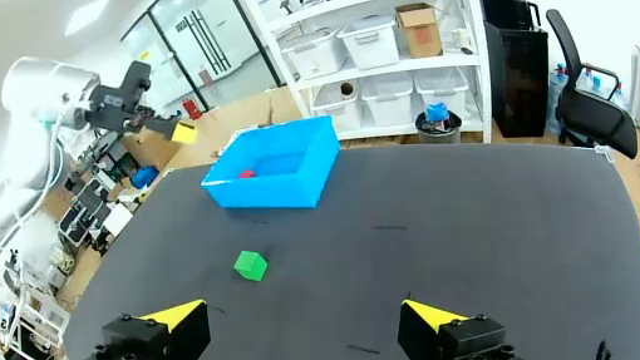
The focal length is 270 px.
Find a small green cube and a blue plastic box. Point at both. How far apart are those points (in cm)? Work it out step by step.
Small green cube: at (250, 264), depth ≈ 34.8 cm
Blue plastic box: at (289, 157), depth ≈ 54.4 cm
Difference across the image ≈ 18.8 cm
Depth difference = 54.4 − 34.8 = 19.6 cm
Straight-line distance = √(difference across the image² + depth difference²) = √(18.8² + 19.6²) = 27.2 cm
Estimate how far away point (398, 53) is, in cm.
120.7
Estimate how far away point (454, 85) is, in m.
1.220
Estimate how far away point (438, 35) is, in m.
0.987
